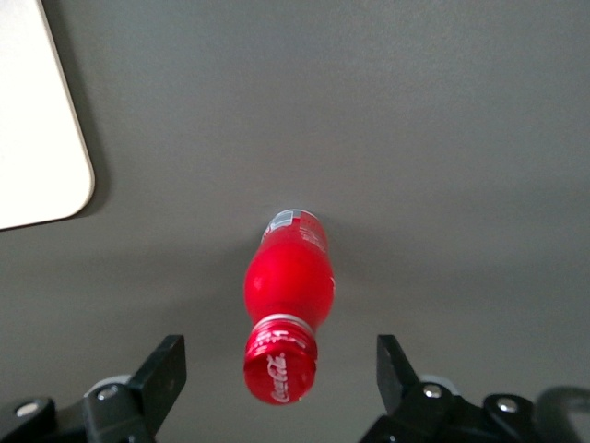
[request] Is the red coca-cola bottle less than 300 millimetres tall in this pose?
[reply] Yes
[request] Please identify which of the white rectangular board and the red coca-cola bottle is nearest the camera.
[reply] red coca-cola bottle
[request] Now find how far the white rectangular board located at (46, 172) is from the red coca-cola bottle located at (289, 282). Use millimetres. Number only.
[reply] 241
